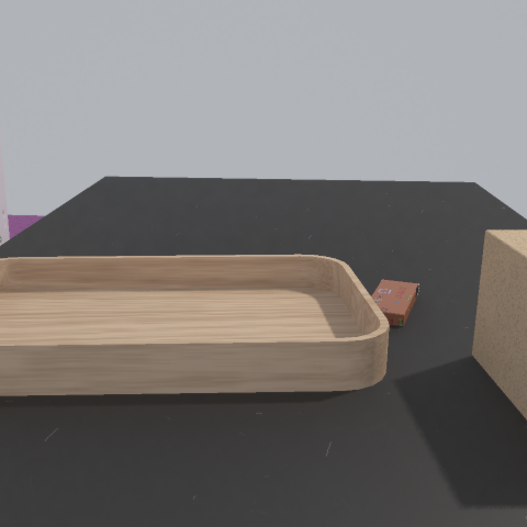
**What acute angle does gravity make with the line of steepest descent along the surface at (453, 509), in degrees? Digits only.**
90

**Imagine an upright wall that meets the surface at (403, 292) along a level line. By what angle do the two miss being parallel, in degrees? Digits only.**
90

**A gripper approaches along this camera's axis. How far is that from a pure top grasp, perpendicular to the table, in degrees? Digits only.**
74

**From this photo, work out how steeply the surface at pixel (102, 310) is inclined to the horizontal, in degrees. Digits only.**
0

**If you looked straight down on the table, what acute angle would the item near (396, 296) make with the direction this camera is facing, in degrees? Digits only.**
19

